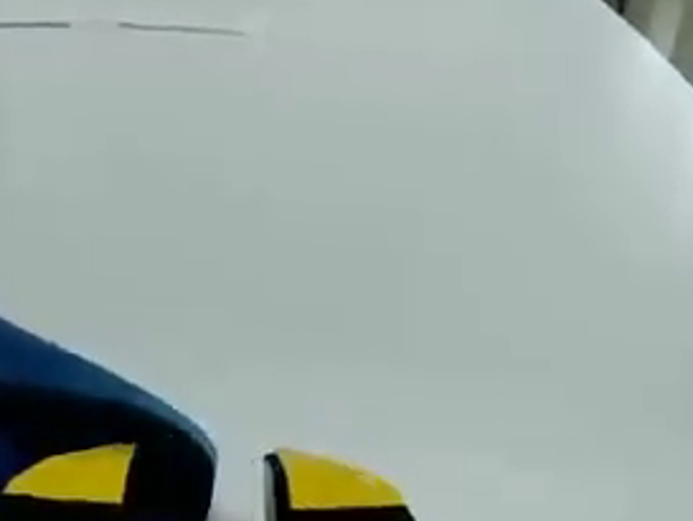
The distance between the camera and the counter at (478, 202) comes out to 26.2cm.
From the camera, point (511, 230) is more distant than point (232, 509) by 11.1cm.
Of point (478, 59) and point (277, 189), nearest the camera position is point (277, 189).
